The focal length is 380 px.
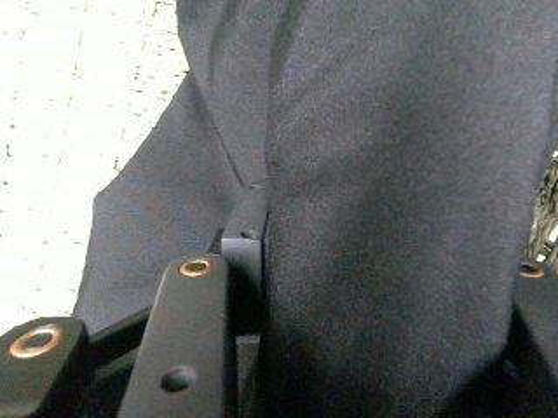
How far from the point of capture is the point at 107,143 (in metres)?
0.16

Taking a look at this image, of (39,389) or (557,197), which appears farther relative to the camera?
(557,197)

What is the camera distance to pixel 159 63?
15.2 cm

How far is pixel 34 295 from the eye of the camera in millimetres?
190

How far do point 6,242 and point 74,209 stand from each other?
0.04 meters

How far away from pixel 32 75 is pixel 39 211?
5.8 centimetres

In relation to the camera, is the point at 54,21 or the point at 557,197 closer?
the point at 557,197

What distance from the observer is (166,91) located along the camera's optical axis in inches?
6.05

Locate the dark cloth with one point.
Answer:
(381, 175)

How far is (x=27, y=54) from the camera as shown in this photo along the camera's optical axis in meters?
0.16

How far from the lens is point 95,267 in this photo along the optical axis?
171 millimetres

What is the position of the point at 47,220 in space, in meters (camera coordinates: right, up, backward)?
(-0.102, -0.005, -0.178)

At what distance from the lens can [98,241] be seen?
17.1 cm

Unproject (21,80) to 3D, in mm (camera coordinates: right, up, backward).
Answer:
(-104, 52, -163)

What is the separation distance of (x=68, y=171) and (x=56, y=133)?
0.02 metres

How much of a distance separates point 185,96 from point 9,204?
0.10 meters

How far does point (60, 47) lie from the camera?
157 mm

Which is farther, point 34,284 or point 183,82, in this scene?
point 34,284
